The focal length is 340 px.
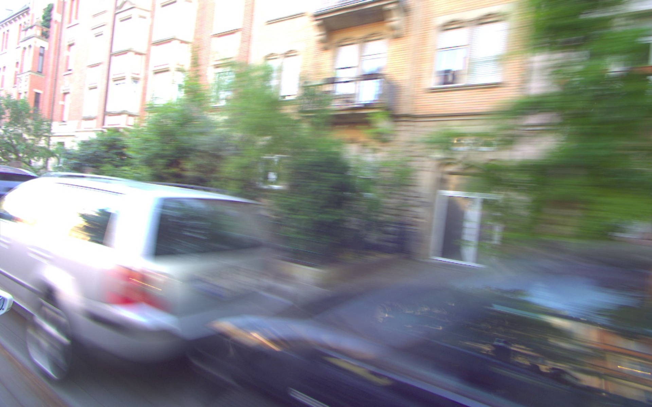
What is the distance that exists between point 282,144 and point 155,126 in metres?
4.14

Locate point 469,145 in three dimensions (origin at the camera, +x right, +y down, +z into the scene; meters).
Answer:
(1.68, -0.76, 3.97)

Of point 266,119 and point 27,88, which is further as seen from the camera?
point 27,88

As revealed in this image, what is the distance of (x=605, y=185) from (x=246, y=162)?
18.7 feet

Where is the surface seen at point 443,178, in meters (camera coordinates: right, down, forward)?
(3.78, -1.06, 10.94)

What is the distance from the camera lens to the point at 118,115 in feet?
65.6

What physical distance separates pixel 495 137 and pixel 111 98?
23507 mm

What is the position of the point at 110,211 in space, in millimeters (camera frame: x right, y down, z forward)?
(-1665, -10, 2569)

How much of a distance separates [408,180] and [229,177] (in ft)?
16.8

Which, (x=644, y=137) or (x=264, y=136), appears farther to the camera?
(x=264, y=136)

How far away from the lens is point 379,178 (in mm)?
9864

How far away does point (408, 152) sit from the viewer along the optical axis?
11281mm

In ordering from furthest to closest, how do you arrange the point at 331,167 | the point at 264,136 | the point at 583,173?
the point at 264,136
the point at 331,167
the point at 583,173

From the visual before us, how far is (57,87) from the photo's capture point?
85.2ft

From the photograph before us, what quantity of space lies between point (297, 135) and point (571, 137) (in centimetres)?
491

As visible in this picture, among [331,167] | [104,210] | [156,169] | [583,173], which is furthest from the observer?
[156,169]

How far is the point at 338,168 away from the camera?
257 inches

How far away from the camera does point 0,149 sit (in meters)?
15.7

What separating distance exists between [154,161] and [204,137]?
170cm

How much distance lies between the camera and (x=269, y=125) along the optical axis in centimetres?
586

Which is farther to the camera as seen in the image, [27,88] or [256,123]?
[27,88]

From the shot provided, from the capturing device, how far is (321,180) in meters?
5.99

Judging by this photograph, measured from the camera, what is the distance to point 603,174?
3.80 metres
